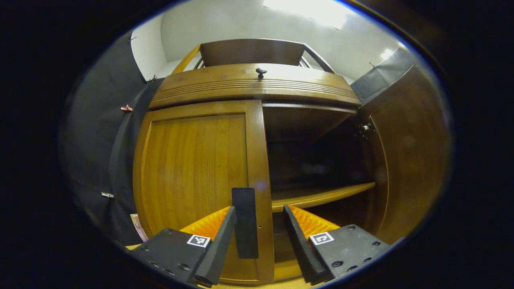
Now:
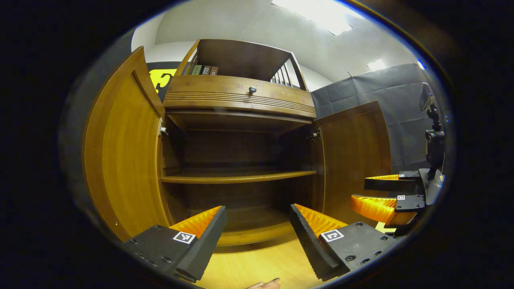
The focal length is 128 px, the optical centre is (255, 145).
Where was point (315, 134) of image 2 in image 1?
[365, 127]
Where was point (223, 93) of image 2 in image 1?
[222, 81]
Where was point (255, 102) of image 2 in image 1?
[269, 87]
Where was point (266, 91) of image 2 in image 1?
[281, 73]
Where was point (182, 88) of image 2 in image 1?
[173, 85]
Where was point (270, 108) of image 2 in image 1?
[293, 92]
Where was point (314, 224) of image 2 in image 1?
on the gripper
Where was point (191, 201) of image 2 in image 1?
hidden
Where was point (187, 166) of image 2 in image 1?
hidden
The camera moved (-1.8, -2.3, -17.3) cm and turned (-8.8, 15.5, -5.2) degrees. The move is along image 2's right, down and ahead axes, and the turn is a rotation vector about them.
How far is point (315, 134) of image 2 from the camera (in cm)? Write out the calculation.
In image 1: (365, 127)
Lens distortion: too large to triangulate
Depth ≈ 46.8 cm
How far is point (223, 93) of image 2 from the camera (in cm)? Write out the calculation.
In image 1: (222, 81)
Lens distortion: too large to triangulate
Depth ≈ 37.3 cm
